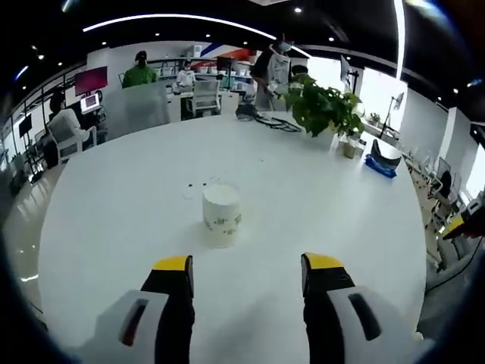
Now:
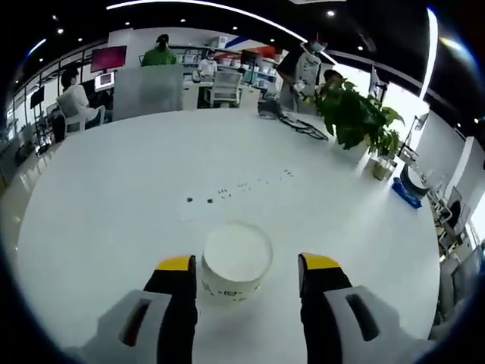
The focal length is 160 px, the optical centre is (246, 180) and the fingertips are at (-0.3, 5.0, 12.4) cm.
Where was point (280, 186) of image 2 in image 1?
[262, 179]
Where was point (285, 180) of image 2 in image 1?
[266, 173]
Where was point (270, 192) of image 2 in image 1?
[254, 184]
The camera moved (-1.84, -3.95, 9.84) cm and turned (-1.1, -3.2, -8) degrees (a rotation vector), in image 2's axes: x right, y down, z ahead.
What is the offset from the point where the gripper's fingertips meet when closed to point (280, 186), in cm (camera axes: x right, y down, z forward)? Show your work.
Same point in image 1: (262, 179)
Lens distortion: small
Corrected for the turn = (262, 179) rotated by (1.1, 3.2, 8) degrees = (271, 179)
Disparity in x = 271 - 280 = -9 px, too small to triangulate
Estimated depth ≈ 32.5 cm
Right of the camera = (x - centre x) · depth / focal length = (280 - 246) · 32.5 / 160 = 6.9 cm
Down from the camera = (y - centre y) · depth / focal length = (186 - 180) · 32.5 / 160 = 1.2 cm
Offset = (right, down, depth) - fingertips = (6.9, 1.2, 32.5) - (-0.3, 5.0, 12.4) = (7.2, -3.8, 20.1) cm
Between the fingers? no
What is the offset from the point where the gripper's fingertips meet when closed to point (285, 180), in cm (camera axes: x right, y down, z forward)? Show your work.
Same point in image 1: (266, 173)
Lens distortion: small
Corrected for the turn = (266, 173) rotated by (1.1, 3.2, 8) degrees = (276, 173)
Disparity in x = 276 - 285 = -9 px, too small to triangulate
Estimated depth ≈ 34.6 cm
Right of the camera ≈ 8.6 cm
Down from the camera ≈ 0.0 cm
Offset = (right, down, depth) - fingertips = (8.6, 0.0, 34.6) - (-0.3, 5.0, 12.4) = (8.9, -5.0, 22.2) cm
Between the fingers? no
